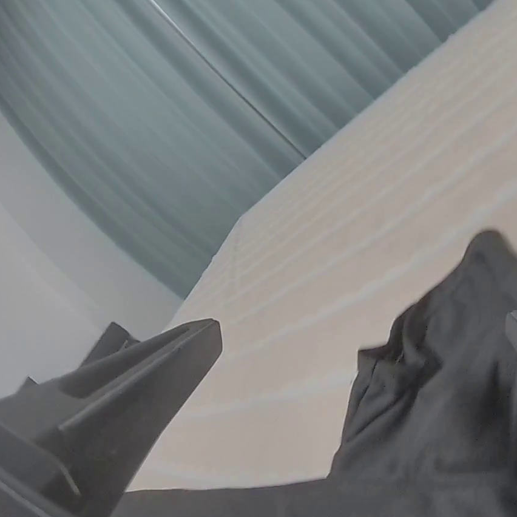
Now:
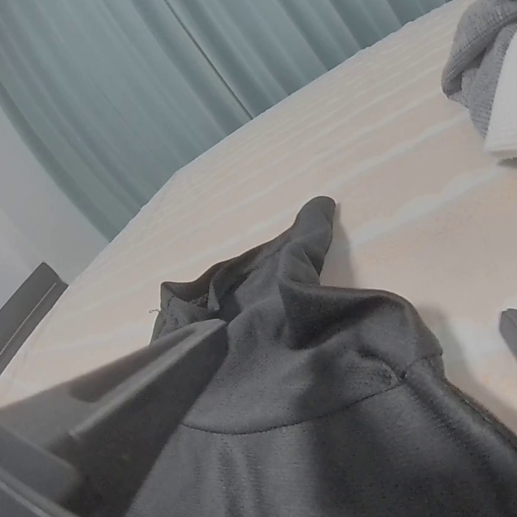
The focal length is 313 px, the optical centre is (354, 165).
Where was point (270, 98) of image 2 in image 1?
[319, 133]
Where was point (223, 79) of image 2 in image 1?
[270, 121]
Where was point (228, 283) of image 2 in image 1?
[417, 335]
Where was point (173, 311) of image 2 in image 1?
[379, 376]
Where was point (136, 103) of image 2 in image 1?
[186, 157]
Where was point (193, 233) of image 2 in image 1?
[309, 285]
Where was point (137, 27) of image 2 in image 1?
[177, 84]
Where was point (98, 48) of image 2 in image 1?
[141, 109]
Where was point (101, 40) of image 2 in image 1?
[142, 101]
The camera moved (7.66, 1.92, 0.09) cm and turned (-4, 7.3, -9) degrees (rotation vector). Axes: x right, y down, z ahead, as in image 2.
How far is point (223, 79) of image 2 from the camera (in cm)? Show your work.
Match in image 1: (270, 121)
Lens distortion: too large to triangulate
Depth ≈ 133.1 cm
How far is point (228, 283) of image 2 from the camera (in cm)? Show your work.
Match in image 1: (417, 335)
Lens distortion: too large to triangulate
Depth ≈ 17.1 cm
